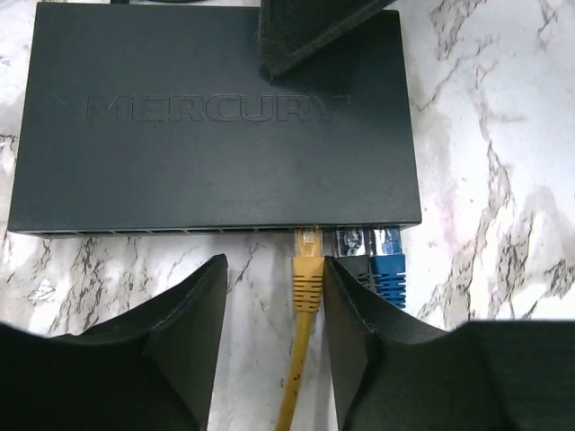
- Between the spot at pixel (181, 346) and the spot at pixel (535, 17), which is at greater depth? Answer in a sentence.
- Of the spot at pixel (181, 346) and the spot at pixel (535, 17), the one farther from the camera is the spot at pixel (535, 17).
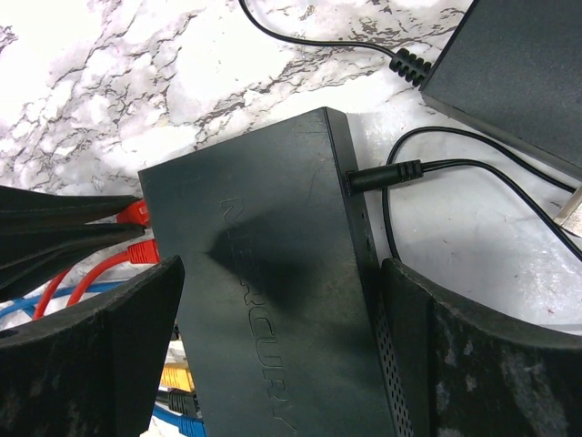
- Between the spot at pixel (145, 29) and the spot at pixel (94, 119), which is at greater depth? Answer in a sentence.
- Of the spot at pixel (145, 29) and the spot at pixel (94, 119), the one farther from the camera is the spot at pixel (94, 119).
